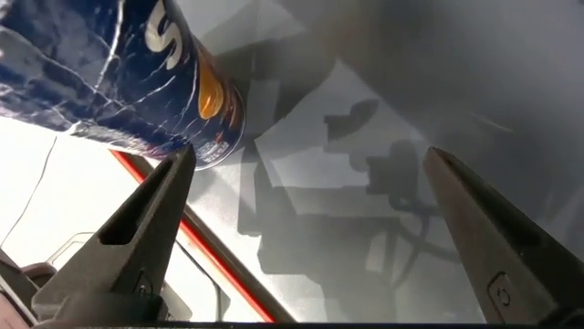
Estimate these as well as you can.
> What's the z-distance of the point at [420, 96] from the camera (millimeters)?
It's about 220 mm away.
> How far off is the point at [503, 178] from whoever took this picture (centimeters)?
I'd estimate 21.4 cm.
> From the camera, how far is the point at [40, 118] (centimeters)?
Depth: 8.2 cm.
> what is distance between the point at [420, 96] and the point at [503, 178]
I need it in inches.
It's about 3.4 in.
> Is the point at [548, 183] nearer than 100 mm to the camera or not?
No
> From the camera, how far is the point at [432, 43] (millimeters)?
That's 226 mm.
